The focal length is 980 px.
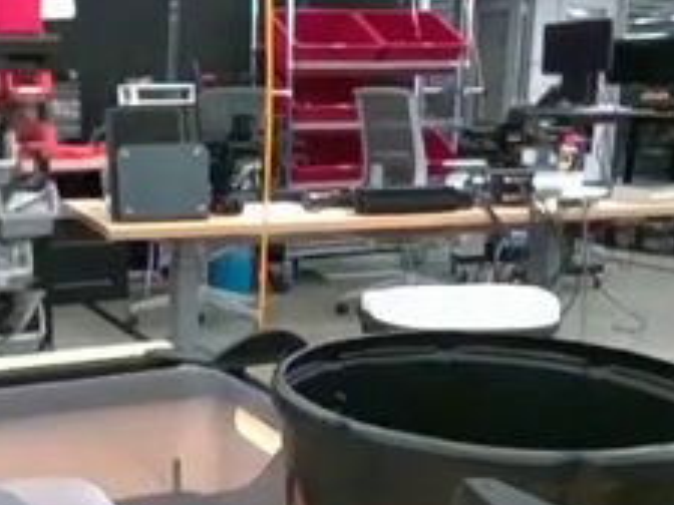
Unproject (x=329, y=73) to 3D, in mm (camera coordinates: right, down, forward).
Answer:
(-53, -677, 3913)

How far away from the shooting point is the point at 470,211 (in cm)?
269.7

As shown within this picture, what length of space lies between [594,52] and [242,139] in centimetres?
279.2

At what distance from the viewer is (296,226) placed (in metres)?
2.430

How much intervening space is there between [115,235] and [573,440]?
1900 millimetres

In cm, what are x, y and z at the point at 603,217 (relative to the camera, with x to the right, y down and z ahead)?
(67.1, -8.0, 280.9)

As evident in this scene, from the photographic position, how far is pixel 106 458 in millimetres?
577

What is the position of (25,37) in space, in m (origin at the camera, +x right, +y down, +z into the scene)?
(-0.703, -0.491, 2.171)

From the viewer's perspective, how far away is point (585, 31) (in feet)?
16.967

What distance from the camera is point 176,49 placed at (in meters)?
4.516

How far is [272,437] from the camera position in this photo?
21.32 inches

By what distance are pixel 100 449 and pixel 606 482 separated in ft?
1.109

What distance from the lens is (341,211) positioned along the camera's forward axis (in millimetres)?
2617

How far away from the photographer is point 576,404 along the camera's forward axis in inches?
18.60

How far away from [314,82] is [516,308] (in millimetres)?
1936

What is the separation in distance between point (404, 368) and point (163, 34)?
4.249m

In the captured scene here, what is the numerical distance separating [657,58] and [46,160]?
393.3 cm

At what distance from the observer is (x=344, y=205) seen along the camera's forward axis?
8.868 ft
